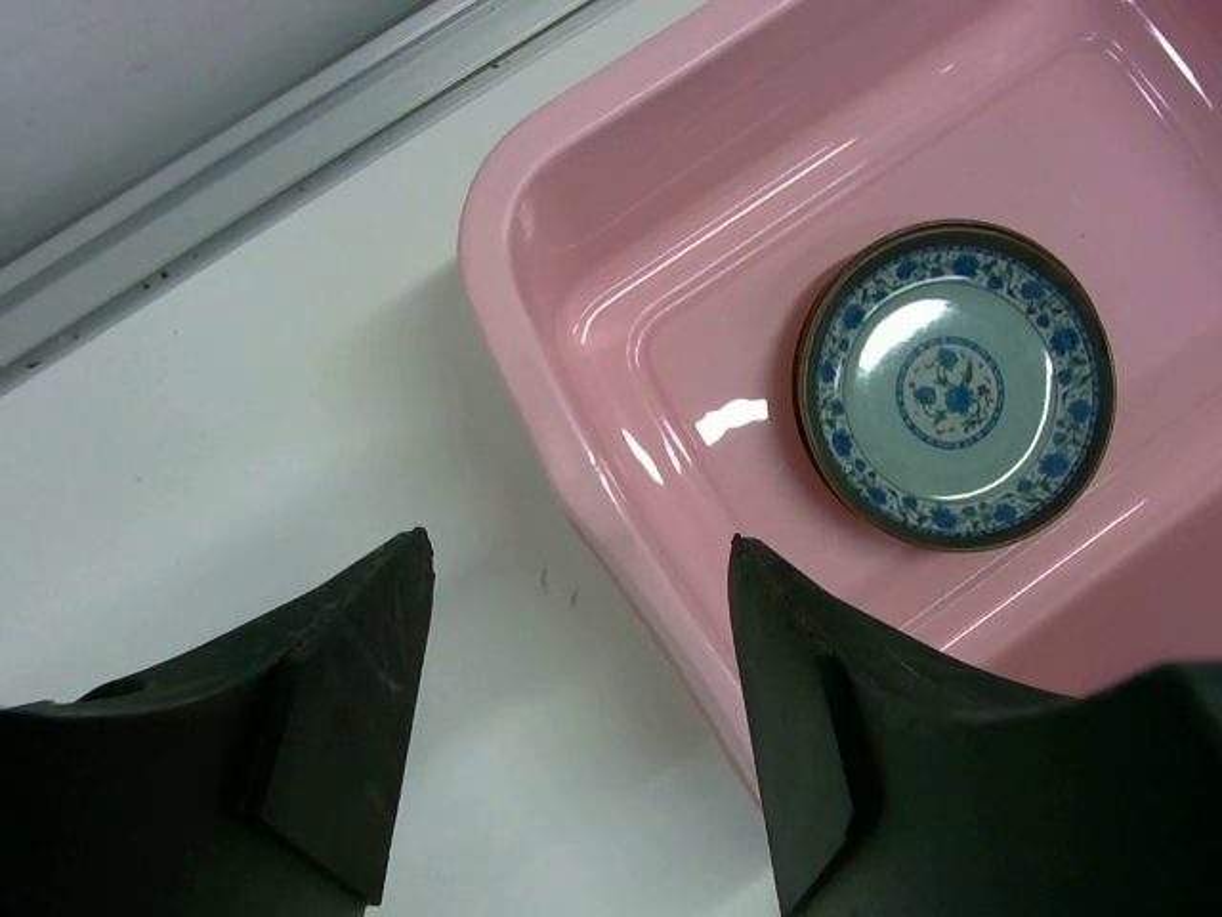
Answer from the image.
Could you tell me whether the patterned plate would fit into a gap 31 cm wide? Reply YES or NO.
YES

